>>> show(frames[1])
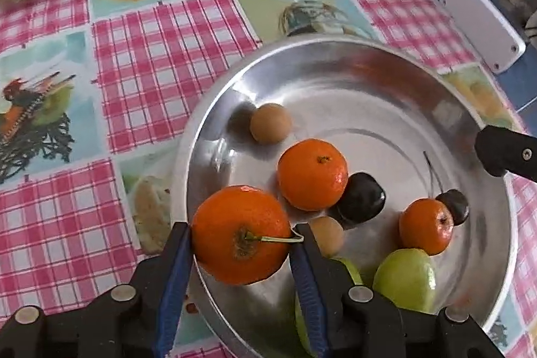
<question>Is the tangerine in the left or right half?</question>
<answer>Right.</answer>
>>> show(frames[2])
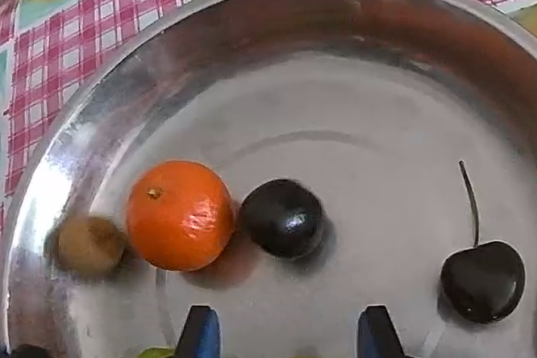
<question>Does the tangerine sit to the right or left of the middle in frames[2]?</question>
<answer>Left.</answer>
